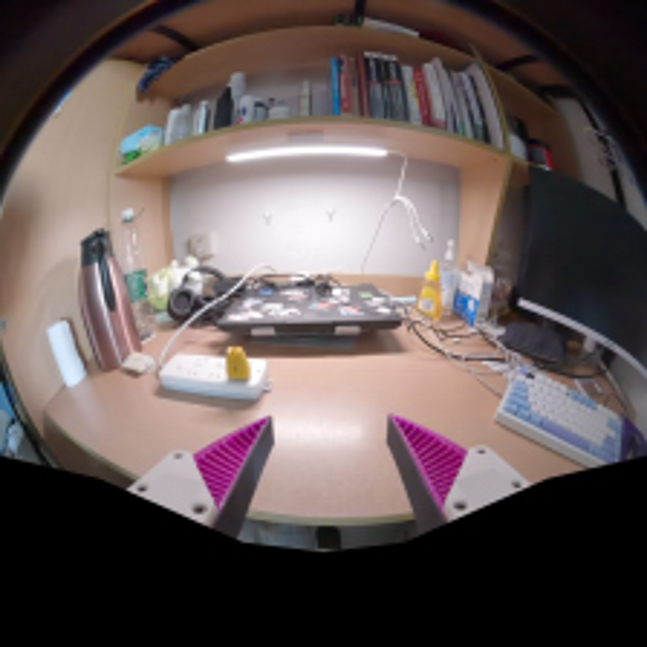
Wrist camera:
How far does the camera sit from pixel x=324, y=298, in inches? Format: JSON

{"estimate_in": 22.5}

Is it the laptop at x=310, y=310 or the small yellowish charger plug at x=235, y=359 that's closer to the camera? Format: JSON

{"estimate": "small yellowish charger plug"}

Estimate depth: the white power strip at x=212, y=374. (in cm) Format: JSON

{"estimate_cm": 35.0}

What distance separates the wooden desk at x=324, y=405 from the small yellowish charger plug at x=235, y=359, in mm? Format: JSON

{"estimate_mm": 138}

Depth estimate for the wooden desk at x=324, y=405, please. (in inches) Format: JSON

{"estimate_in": 13.4}

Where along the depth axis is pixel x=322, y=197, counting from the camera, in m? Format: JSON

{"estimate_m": 0.792}

